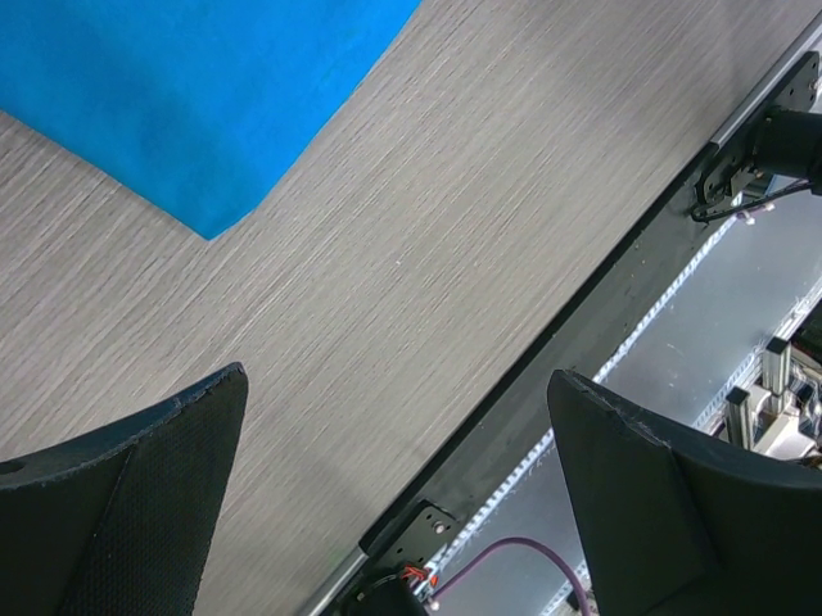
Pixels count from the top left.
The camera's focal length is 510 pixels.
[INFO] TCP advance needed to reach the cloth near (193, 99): 13.5 cm
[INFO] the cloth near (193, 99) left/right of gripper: Left
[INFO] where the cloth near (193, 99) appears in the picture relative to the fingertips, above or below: Above
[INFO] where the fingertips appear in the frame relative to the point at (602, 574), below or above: Above
